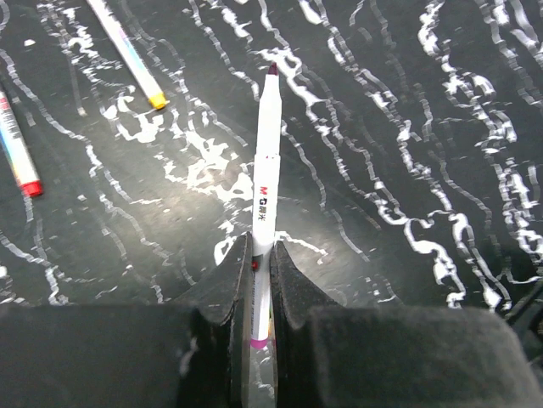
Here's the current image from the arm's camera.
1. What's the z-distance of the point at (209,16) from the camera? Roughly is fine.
0.27 meters
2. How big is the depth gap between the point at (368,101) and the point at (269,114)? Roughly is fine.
0.18 meters
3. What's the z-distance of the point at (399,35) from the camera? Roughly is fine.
0.32 meters
